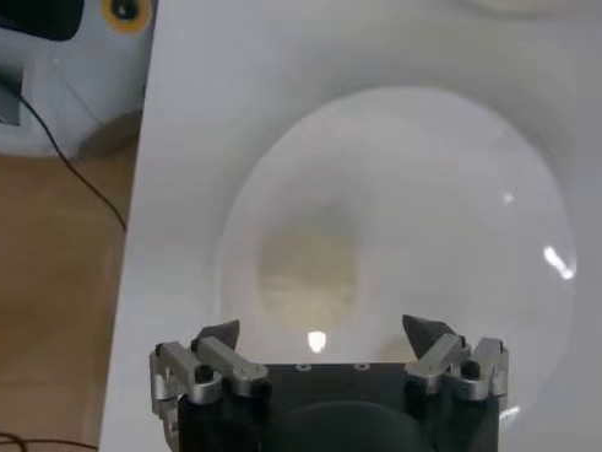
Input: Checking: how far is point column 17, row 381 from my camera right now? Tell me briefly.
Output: Looking through the camera, point column 17, row 381 is about 1.031 m away.
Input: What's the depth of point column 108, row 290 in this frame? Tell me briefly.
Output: The distance from the camera to point column 108, row 290 is 1.053 m.
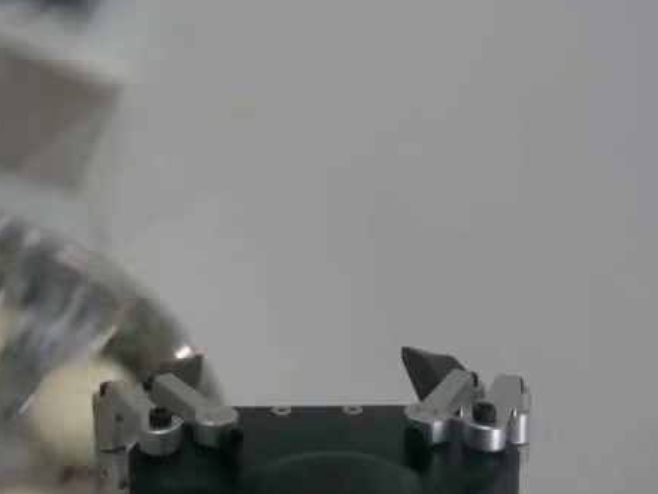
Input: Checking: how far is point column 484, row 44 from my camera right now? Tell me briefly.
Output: Looking through the camera, point column 484, row 44 is about 0.505 m away.
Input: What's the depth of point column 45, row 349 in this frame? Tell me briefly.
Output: The distance from the camera to point column 45, row 349 is 0.355 m.
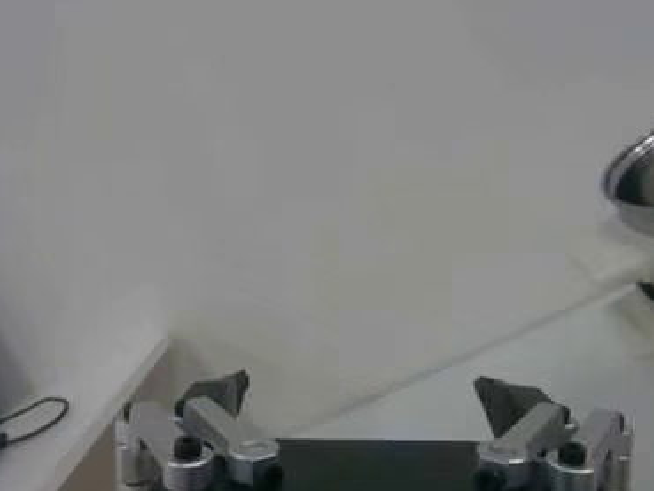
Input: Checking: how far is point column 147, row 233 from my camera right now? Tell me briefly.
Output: Looking through the camera, point column 147, row 233 is about 0.752 m away.
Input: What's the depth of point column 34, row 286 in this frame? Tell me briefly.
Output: The distance from the camera to point column 34, row 286 is 0.784 m.
